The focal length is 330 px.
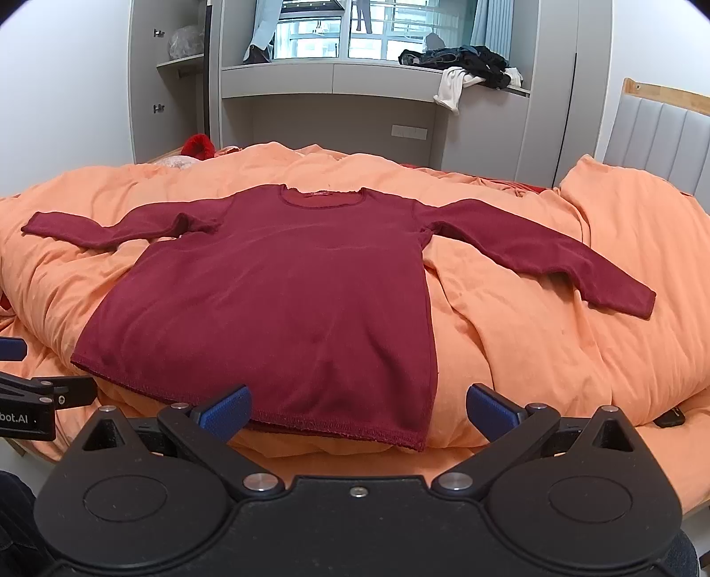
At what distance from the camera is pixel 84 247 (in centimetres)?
42.4

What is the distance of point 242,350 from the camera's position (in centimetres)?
26.9

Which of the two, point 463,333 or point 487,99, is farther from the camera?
point 487,99

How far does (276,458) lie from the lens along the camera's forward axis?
0.926 feet

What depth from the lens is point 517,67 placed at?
1571mm

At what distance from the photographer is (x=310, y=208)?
1.894 ft

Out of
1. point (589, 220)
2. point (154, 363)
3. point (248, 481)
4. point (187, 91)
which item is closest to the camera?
point (248, 481)

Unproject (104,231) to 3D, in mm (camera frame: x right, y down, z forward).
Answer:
(-492, -142, 484)

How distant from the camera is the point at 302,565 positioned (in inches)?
1.44

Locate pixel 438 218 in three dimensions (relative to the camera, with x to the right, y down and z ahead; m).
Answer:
(0.128, -0.143, 0.522)

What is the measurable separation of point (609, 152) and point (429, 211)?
1.389 metres

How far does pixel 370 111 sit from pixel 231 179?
1.785 meters

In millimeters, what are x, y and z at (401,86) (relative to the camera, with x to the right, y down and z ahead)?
(232, -1232, 1558)

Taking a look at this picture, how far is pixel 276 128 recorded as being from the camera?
2170mm

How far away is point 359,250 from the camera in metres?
0.390

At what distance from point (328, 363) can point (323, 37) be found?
106.76 inches

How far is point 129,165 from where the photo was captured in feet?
2.816

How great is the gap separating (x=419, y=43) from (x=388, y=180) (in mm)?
2385

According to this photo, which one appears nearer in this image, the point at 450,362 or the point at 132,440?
the point at 132,440

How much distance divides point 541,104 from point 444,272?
1903mm

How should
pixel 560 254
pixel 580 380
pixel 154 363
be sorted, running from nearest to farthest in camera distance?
1. pixel 154 363
2. pixel 580 380
3. pixel 560 254

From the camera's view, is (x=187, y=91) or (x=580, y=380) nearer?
(x=580, y=380)

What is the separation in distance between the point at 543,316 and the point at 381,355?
224 millimetres
